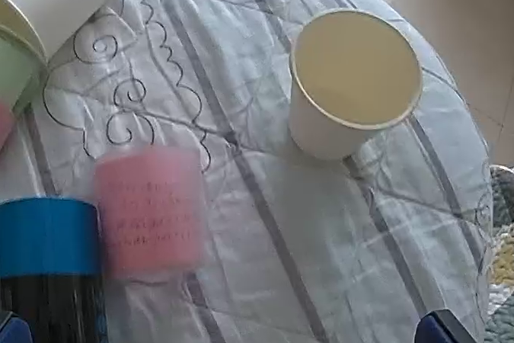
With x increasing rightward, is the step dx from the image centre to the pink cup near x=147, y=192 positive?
no

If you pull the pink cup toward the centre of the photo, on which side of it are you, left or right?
right

